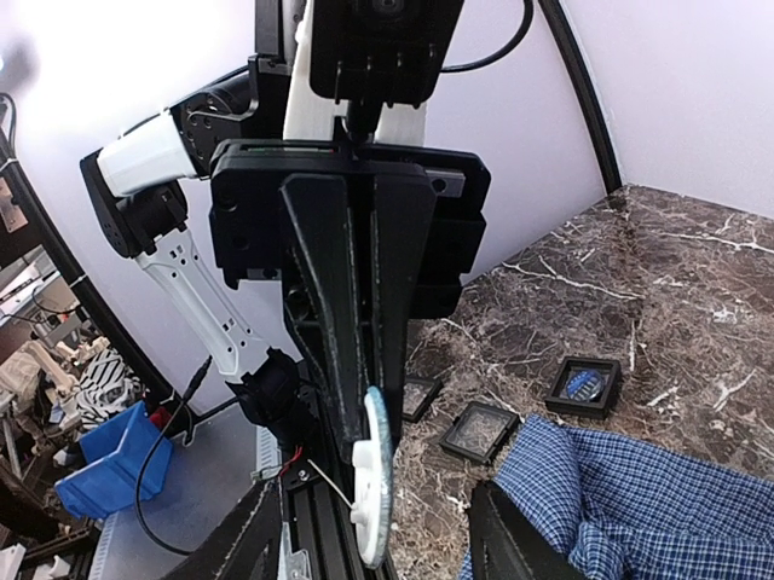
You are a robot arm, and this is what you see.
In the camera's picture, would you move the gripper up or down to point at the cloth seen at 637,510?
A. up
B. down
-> B. down
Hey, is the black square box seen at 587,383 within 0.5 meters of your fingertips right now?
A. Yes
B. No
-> A. Yes
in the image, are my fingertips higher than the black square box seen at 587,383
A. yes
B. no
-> B. no
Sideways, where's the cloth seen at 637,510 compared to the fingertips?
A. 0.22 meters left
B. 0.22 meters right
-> B. 0.22 meters right
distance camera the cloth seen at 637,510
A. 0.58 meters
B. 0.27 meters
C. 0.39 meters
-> B. 0.27 meters
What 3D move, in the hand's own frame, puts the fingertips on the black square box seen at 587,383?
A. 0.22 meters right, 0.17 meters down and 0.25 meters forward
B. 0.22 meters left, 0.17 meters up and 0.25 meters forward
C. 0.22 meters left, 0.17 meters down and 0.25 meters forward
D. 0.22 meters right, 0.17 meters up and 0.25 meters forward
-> A. 0.22 meters right, 0.17 meters down and 0.25 meters forward
